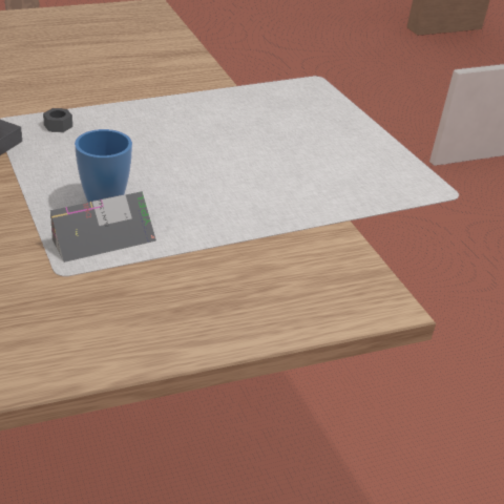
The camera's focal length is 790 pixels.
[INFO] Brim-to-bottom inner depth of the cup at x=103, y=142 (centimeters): 8.1
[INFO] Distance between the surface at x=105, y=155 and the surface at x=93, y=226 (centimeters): 8.8
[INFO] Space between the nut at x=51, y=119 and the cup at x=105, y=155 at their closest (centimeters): 16.2
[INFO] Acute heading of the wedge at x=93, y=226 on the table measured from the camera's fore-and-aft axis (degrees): 58
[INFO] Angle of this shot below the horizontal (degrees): 37
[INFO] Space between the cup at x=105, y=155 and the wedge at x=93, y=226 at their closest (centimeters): 2.7
